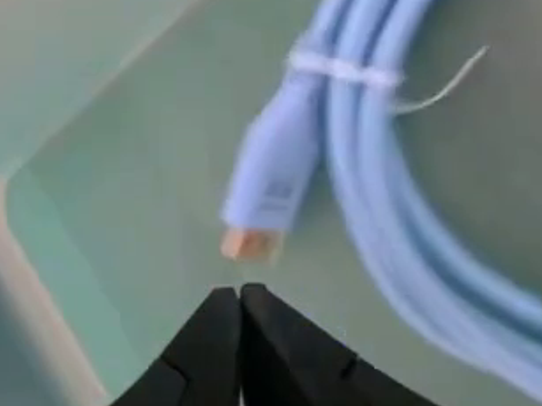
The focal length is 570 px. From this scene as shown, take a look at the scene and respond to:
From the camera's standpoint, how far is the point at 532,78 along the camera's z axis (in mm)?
128

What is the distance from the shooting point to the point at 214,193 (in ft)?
0.528

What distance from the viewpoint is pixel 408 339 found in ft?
0.496

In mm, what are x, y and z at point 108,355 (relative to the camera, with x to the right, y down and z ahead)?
(-56, 53, 190)

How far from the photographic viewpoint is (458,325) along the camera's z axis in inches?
5.04

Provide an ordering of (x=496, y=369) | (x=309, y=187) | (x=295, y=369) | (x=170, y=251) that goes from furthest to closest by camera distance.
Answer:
(x=170, y=251), (x=309, y=187), (x=496, y=369), (x=295, y=369)

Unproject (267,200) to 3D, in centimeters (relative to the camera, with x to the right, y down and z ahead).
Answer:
(-0.2, -0.1, 14.2)

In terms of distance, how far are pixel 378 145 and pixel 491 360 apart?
51mm

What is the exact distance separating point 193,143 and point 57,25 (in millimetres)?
55

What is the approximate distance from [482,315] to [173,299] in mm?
88

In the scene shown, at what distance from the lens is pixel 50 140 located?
18.0 centimetres

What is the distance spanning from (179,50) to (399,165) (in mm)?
67

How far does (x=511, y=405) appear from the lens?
0.146 metres

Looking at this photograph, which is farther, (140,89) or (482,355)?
(140,89)

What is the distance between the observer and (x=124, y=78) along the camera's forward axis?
163 mm

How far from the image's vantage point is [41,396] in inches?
7.52

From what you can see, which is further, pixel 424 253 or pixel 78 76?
pixel 78 76

